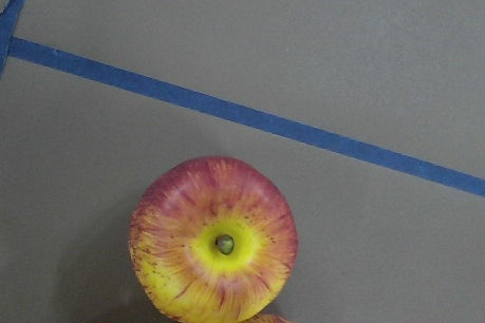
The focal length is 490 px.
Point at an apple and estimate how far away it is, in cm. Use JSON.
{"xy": [213, 236], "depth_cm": 19.4}
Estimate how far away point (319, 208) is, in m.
0.26
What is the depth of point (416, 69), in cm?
27.1
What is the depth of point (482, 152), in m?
0.28
